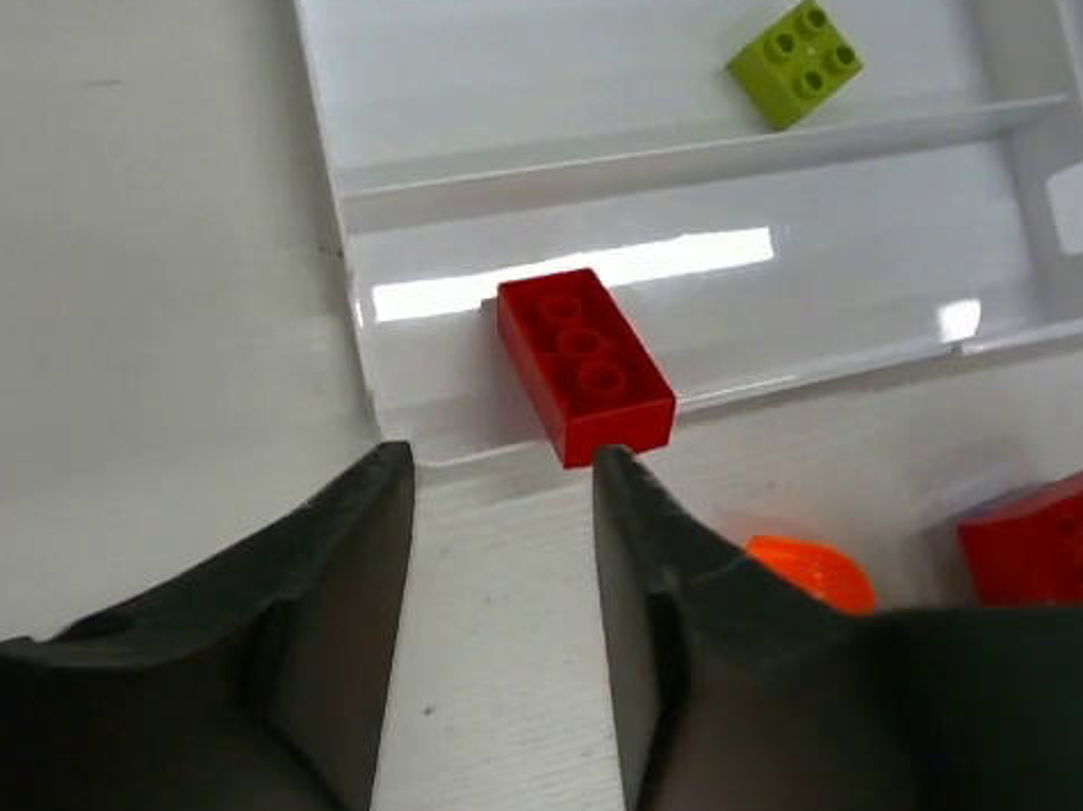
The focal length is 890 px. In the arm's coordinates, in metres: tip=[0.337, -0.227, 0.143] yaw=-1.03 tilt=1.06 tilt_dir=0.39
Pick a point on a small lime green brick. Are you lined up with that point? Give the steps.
Small lime green brick: at (796, 67)
Where the gripper would land if lowered straight down: (419, 482)
Gap right in the picture ≈ 0.123 m
Gap up in the picture ≈ 0.139 m
Picture right, in the arm's axes = (cos(yaw), sin(yaw)) = (cos(-1.03), sin(-1.03)) = (0.515, -0.857)
Picture up, in the arm's axes = (-sin(yaw), cos(yaw)) = (0.857, 0.515)
Move = gap right × picture right + gap up × picture up = 0.123 × (0.515, -0.857) + 0.139 × (0.857, 0.515) = (0.182, -0.034) m
New position = tip + move = (0.337, -0.227) + (0.182, -0.034) = (0.519, -0.261) m
Length of the move = √(0.182² + (-0.034)²) = 0.185 m
Lined up (within 0.02 m)? 0.185 ≥ 0.02, so no
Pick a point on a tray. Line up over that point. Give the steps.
Tray: at (527, 5)
Where the gripper would land if lowered straight down: (419, 482)
Gap right in the picture ≈ 0.033 m
Gap up in the picture ≈ 0.160 m
Picture right, in the arm's axes = (cos(yaw), sin(yaw)) = (cos(-1.03), sin(-1.03)) = (0.515, -0.857)
Picture up, in the arm's axes = (-sin(yaw), cos(yaw)) = (0.857, 0.515)
Move = gap right × picture right + gap up × picture up = 0.033 × (0.515, -0.857) + 0.160 × (0.857, 0.515) = (0.154, 0.054) m
New position = tip + move = (0.337, -0.227) + (0.154, 0.054) = (0.491, -0.173) m
Length of the move = √(0.154² + 0.054²) = 0.163 m
Already lined up (within 0.02 m)? 0.163 ≥ 0.02, so no
